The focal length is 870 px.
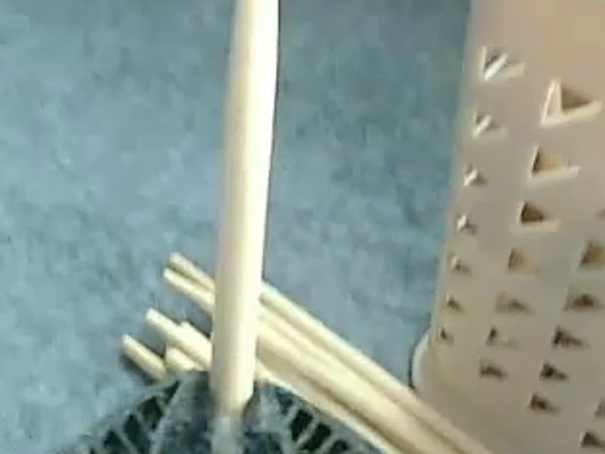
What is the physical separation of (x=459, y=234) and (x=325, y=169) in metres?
0.12

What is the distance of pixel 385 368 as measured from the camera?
27.2 centimetres

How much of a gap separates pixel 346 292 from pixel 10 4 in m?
0.21

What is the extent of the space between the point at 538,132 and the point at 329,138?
0.17 metres

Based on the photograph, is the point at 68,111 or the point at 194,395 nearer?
the point at 194,395

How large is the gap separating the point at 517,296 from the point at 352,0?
222mm

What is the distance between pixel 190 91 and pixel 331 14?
0.08m

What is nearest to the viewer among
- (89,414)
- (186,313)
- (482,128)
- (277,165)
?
(482,128)

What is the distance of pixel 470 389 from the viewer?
245 millimetres

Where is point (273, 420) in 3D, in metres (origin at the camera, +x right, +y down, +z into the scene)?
(-0.004, 0.026, 0.117)

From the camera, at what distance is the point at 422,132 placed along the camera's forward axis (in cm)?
33.9

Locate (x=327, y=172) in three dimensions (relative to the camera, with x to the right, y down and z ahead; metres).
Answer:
(0.009, -0.020, 0.325)

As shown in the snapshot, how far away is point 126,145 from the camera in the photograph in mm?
334

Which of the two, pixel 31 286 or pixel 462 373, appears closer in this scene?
pixel 462 373

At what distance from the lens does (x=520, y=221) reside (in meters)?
0.19

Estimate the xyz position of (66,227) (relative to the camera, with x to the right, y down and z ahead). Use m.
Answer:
(-0.084, 0.000, 0.308)

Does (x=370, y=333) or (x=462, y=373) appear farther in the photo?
(x=370, y=333)

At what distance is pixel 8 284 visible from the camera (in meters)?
0.29

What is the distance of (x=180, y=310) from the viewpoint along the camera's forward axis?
0.937ft

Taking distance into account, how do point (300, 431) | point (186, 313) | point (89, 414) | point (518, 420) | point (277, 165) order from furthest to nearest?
point (277, 165), point (186, 313), point (89, 414), point (518, 420), point (300, 431)

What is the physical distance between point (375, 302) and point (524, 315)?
85 mm

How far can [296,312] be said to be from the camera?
0.28 m

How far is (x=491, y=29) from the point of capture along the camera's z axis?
16.2 cm
